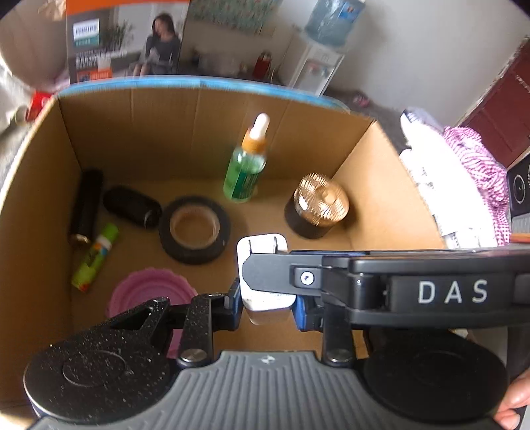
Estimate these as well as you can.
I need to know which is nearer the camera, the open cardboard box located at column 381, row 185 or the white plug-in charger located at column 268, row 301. The white plug-in charger
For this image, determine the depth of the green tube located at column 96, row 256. 174 mm
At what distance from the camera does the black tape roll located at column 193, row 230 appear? 227 mm
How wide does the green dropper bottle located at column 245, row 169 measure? 34 mm
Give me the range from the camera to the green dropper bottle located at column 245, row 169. 229 mm
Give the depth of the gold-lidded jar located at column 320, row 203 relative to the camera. 242 mm
